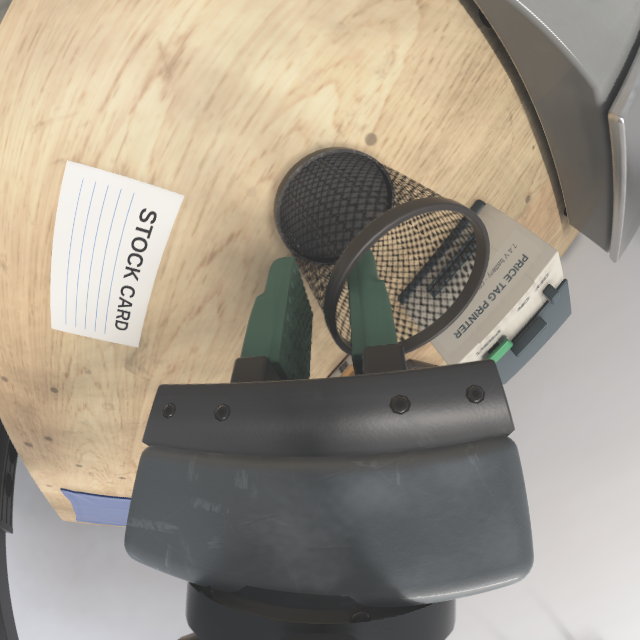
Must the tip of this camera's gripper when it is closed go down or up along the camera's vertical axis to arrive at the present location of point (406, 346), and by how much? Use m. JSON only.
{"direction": "down", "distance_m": 0.030}

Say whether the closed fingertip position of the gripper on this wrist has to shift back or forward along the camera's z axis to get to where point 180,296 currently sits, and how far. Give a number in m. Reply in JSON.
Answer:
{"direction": "forward", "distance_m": 0.055}

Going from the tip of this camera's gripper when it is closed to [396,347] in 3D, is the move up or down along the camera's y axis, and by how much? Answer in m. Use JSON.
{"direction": "down", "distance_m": 0.023}

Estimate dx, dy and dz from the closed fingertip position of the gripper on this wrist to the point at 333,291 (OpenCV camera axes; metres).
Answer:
(0.001, 0.006, -0.031)

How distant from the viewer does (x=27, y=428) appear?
0.20 metres

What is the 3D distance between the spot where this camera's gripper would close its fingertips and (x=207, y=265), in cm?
9.3

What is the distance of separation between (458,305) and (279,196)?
0.12m

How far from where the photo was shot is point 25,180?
0.290 feet

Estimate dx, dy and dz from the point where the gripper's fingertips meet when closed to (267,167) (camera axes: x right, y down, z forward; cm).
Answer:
(-3.4, -7.2, 1.9)

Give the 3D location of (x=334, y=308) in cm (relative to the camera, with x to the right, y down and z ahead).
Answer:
(0.5, -0.4, 10.4)

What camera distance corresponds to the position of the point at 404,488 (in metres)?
0.05

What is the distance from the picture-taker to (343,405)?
0.06m

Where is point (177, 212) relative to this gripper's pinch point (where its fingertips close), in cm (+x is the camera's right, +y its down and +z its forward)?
(-8.6, -4.6, 1.6)

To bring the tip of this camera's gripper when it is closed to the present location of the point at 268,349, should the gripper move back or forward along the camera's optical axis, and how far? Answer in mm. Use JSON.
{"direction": "back", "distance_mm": 44}

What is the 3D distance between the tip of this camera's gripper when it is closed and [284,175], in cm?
7.8

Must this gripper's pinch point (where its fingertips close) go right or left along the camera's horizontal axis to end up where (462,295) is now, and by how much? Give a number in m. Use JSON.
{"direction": "right", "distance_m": 0.070}

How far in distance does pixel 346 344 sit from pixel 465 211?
0.239 ft

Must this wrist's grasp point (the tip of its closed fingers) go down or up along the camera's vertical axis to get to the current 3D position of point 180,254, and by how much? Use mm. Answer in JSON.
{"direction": "up", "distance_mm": 25}

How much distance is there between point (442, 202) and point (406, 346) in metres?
0.08

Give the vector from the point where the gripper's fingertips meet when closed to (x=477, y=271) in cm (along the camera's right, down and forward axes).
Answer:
(7.3, -0.8, -0.5)
